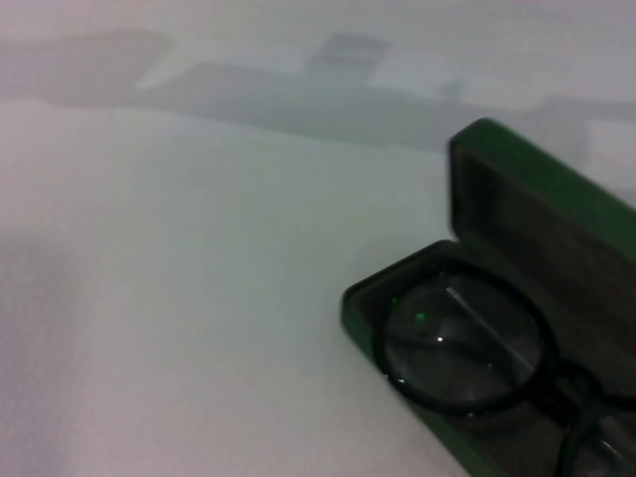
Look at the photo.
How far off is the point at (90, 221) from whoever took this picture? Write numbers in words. twenty-nine centimetres
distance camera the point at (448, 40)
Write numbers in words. forty-three centimetres
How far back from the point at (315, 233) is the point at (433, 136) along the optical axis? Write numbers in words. six centimetres
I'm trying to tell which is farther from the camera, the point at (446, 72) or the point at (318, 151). the point at (446, 72)
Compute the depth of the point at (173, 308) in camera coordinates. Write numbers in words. twenty-six centimetres
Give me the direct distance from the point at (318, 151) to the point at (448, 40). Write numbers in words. sixteen centimetres
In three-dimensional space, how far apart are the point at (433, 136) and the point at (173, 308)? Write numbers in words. eighteen centimetres
